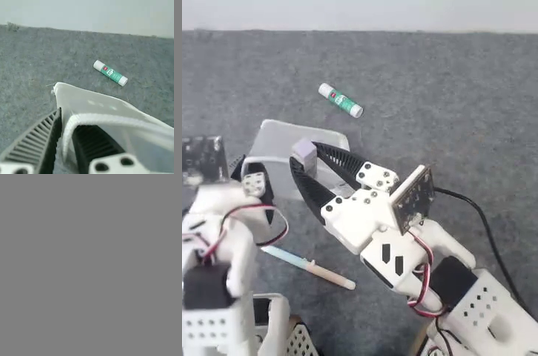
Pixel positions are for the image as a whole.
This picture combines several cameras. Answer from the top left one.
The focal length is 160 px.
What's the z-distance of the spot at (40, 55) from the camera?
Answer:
37.5 cm
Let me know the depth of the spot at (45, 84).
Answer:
33.3 cm
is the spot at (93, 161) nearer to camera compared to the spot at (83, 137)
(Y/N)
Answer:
Y
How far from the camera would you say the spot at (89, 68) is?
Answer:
35.6 cm
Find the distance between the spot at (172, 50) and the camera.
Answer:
38.8 cm
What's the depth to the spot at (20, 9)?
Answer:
45.2 cm
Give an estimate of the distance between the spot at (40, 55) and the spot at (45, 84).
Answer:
8.3 cm
